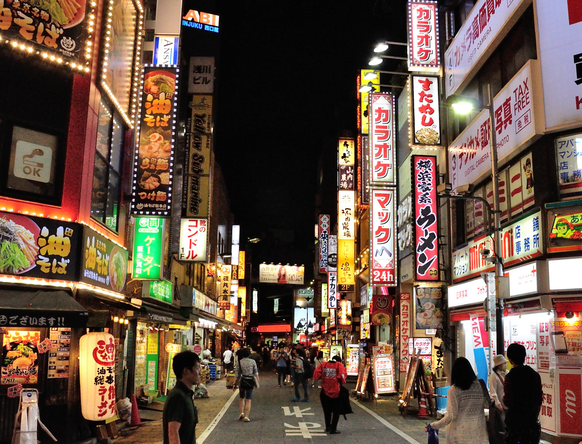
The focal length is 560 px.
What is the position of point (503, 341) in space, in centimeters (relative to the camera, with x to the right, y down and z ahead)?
(467, 263, 1230)

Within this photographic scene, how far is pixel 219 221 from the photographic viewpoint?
148 ft

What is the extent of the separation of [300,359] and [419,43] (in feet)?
42.6

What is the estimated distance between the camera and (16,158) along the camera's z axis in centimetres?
1094

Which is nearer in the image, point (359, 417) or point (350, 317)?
point (359, 417)

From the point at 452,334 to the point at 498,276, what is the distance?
8.77 m

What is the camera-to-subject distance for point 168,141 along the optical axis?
15.4 m

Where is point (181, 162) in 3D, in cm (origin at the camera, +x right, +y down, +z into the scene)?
(-465, -254, 2364)

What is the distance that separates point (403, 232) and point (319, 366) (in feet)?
47.8

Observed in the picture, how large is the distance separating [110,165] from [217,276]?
2943 centimetres

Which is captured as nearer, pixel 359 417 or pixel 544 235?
pixel 544 235

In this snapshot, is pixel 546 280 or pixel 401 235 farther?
pixel 401 235

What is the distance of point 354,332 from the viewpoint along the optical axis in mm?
42750

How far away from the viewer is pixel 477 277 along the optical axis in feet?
58.0

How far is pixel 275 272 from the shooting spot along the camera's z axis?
64812 millimetres

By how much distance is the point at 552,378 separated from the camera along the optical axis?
1255 centimetres

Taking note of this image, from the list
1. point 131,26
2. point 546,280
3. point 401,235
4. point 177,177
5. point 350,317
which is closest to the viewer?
point 546,280

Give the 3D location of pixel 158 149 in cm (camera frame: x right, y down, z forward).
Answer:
(-366, -201, 1541)

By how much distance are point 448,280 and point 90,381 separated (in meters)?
14.3

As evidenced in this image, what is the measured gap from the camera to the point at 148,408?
17172 millimetres

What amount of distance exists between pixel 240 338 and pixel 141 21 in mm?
66044

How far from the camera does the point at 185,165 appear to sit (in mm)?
23750

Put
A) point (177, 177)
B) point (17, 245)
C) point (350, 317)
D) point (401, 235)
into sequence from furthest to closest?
1. point (350, 317)
2. point (401, 235)
3. point (177, 177)
4. point (17, 245)
